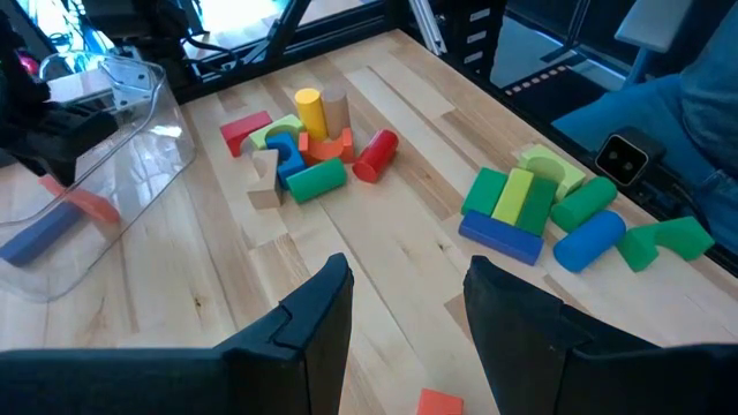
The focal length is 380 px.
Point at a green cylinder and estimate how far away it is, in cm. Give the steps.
Pixel: (318, 179)
Endpoints: (291, 191), (343, 168)
Size in the image = sqrt((343 - 291)^2 + (191 - 168)^2) = 57 px
Physical size: about 6.0 cm
Depth = focal length * physical size / size in the image = 380 * 6.0 / 57 = 40.0 cm
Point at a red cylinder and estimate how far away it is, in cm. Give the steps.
Pixel: (375, 157)
Endpoints: (360, 179), (391, 133)
Size in the image = sqrt((391 - 360)^2 + (179 - 133)^2) = 55 px
Physical size: about 6.5 cm
Depth = focal length * physical size / size in the image = 380 * 6.5 / 55 = 44.9 cm
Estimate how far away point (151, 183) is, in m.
0.418
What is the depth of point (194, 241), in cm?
38.4
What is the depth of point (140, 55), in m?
0.485
